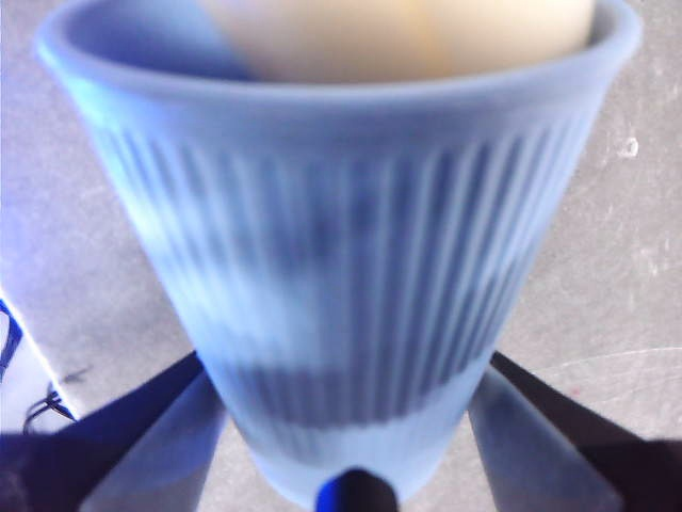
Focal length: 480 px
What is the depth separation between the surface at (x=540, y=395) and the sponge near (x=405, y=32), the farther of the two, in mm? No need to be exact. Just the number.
44
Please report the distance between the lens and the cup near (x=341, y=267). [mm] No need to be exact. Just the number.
63
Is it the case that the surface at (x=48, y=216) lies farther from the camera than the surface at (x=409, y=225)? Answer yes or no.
Yes.
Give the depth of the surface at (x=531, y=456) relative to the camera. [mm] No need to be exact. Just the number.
57
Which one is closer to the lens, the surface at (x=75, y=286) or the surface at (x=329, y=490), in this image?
surface at (x=329, y=490)
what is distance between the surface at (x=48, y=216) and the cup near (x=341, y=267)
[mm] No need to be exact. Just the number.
133
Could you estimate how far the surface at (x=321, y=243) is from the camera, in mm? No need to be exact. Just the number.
61
